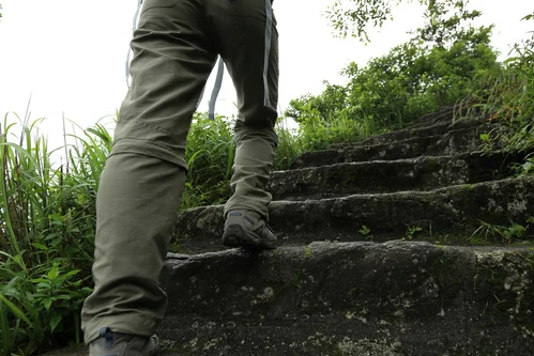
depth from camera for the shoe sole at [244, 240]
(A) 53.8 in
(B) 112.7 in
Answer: A
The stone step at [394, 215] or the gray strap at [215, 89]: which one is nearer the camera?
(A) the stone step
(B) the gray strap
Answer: B
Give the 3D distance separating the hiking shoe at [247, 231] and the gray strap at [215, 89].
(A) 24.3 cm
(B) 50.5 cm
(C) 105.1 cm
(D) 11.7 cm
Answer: B
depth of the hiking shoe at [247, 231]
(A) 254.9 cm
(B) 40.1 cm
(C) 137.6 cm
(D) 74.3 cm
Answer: C
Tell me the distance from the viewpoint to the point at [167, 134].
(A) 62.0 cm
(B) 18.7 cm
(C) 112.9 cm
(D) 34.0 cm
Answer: C
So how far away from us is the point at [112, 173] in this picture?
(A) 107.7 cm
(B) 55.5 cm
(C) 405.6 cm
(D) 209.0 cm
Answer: A
